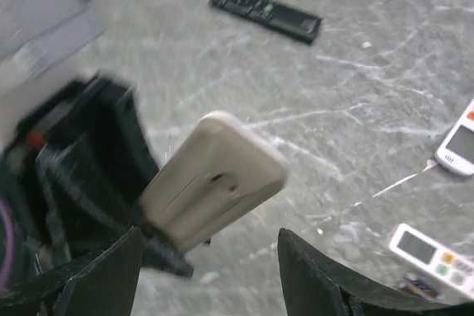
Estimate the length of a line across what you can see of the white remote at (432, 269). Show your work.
Actual span ≈ 5.5 cm
Opposite edges: (421, 290), (446, 247)
Apparent span = sqrt((446 - 421)^2 + (290 - 247)^2) = 50 px
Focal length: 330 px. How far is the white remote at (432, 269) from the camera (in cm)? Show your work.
Distance from the camera = focal length * actual span / apparent span = 330 * 5.5 / 50 = 36.3 cm
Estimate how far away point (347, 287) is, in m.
0.081
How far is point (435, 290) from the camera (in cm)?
35.3
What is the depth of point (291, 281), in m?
0.121
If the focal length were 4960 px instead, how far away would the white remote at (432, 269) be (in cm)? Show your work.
Distance from the camera = focal length * actual span / apparent span = 4960 * 5.5 / 50 = 545.6 cm
